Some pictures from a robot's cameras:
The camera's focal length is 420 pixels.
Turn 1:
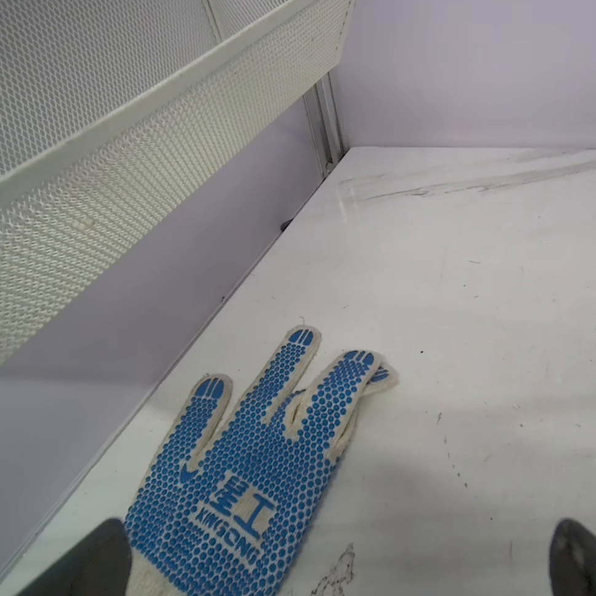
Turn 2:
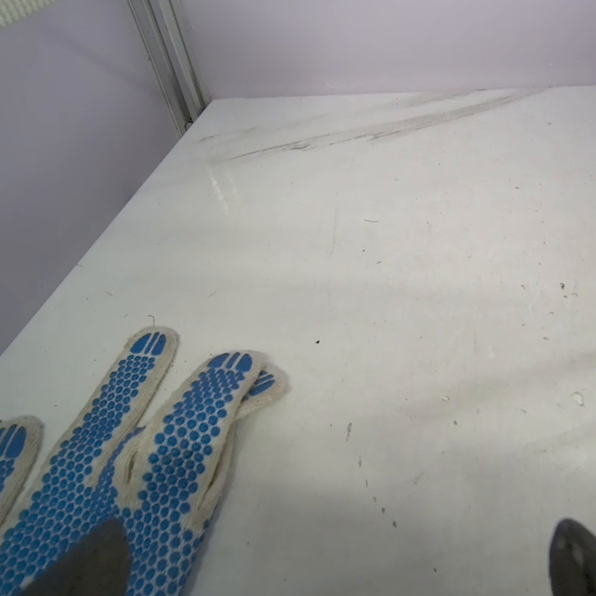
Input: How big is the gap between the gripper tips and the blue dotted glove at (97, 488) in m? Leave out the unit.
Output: 0.120
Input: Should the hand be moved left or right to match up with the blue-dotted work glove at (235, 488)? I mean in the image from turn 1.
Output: left
